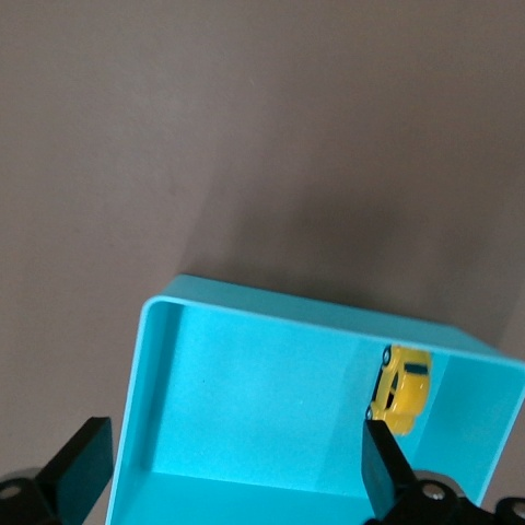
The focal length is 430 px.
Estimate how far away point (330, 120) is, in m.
0.381
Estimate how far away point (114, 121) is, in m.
0.366
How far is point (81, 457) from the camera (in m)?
0.125
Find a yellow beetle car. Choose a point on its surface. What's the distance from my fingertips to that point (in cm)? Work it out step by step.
Where the fingertips would meet: pixel (239, 427), depth ≈ 16.4 cm
Yellow beetle car: pixel (401, 388), depth ≈ 39.8 cm
Ahead = object depth - fingertip depth = 39.8 - 16.4 = 23.4 cm
Right of the fingertips ≈ 13.9 cm
Down from the fingertips ≈ 5.2 cm
Straight-line distance = √(ahead² + right² + down²) = √(23.4² + 13.9² + 5.2²) = 27.7 cm
